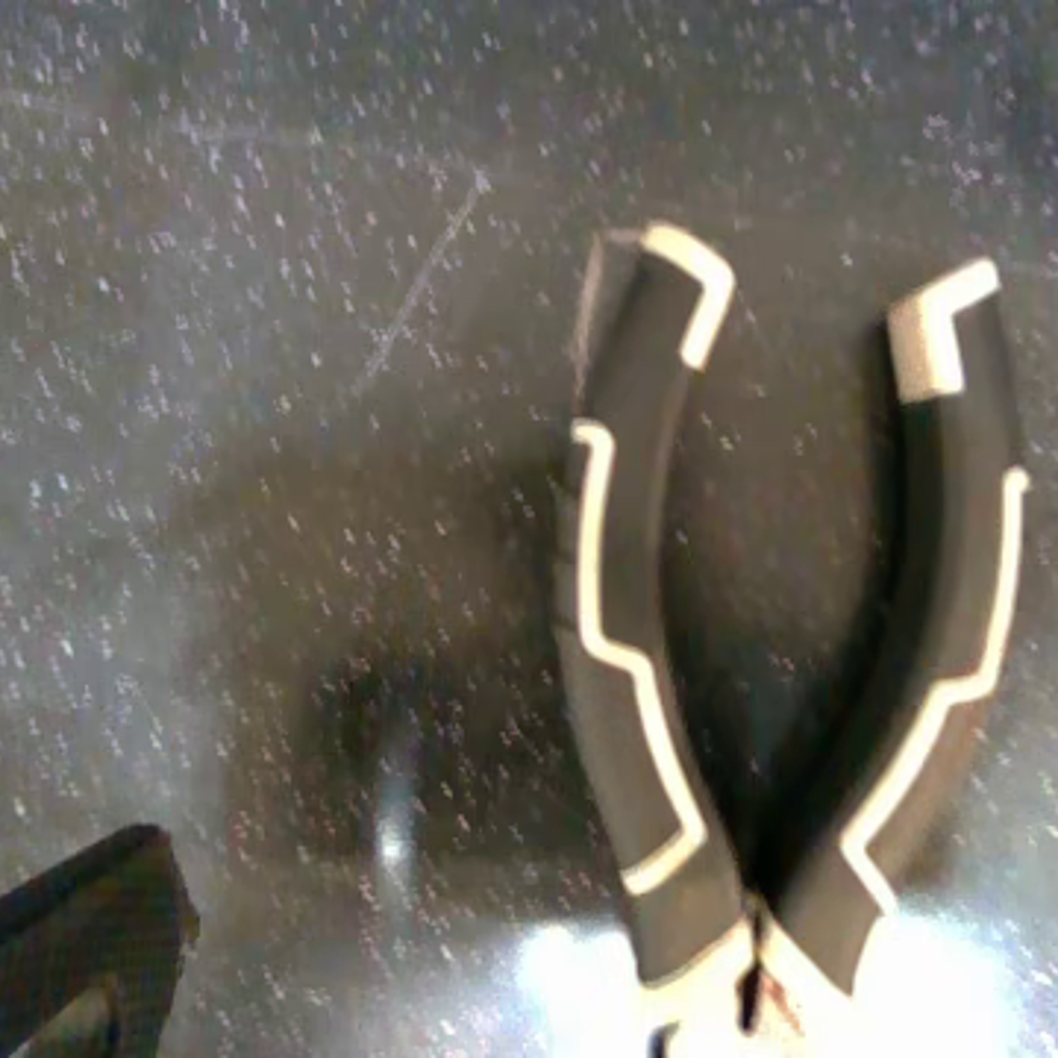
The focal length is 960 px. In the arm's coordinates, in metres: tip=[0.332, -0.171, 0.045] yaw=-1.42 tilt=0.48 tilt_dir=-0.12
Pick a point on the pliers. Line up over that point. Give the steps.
Pliers: at (715, 930)
Spot straight below the gripper: (610, 829)
Offset right in the image ≈ 0.012 m
Offset up in the image ≈ -0.012 m
Image right, in the arm's axes = (cos(yaw), sin(yaw)) = (cos(-1.42), sin(-1.42)) = (0.150, -0.989)
Image up, in the arm's axes = (-sin(yaw), cos(yaw)) = (0.989, 0.150)
Move = offset right × image right + offset up × image up = 0.012 × (0.150, -0.989) + (-0.012) × (0.989, 0.150) = (-0.010, -0.014) m
New position = tip + move = (0.332, -0.171) + (-0.010, -0.014) = (0.322, -0.185) m
Distance to move = √((-0.010)² + (-0.014)²) = 0.017 m
Lined up already (within 0.02 m)? 0.017 < 0.02, so yes
